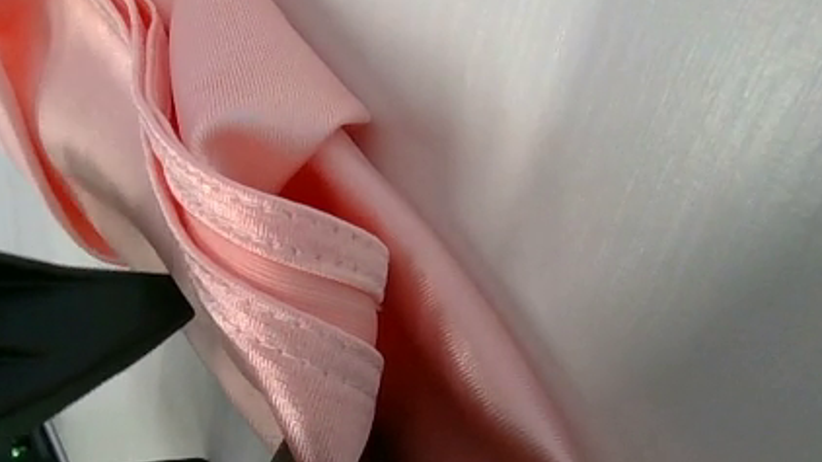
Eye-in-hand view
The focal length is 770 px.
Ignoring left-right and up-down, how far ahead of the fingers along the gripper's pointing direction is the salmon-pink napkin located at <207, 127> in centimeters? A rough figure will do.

About 3 cm, forward only.

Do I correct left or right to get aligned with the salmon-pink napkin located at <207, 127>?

From what I can see, left.

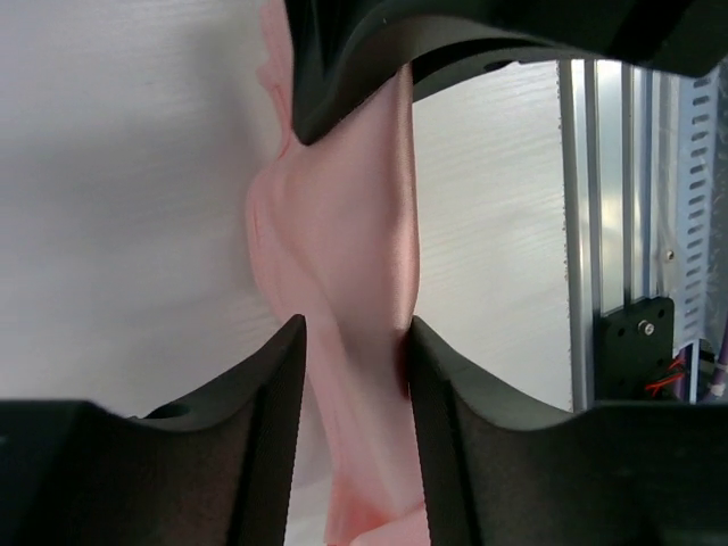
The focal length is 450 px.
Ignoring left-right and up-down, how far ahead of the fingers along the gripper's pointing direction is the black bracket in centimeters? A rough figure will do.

About 9 cm, forward only.

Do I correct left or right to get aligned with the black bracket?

From what I can see, right.

